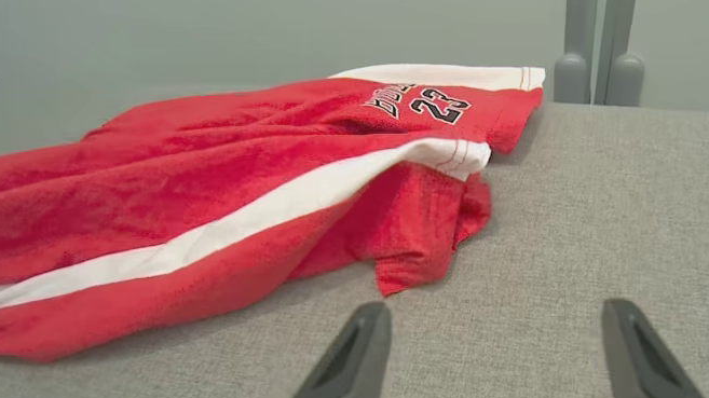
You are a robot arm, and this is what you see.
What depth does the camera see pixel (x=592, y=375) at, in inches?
8.5
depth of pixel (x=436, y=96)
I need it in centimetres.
35.4
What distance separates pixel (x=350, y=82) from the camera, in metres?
0.399
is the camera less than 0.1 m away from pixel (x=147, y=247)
No
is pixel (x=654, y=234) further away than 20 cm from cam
Yes
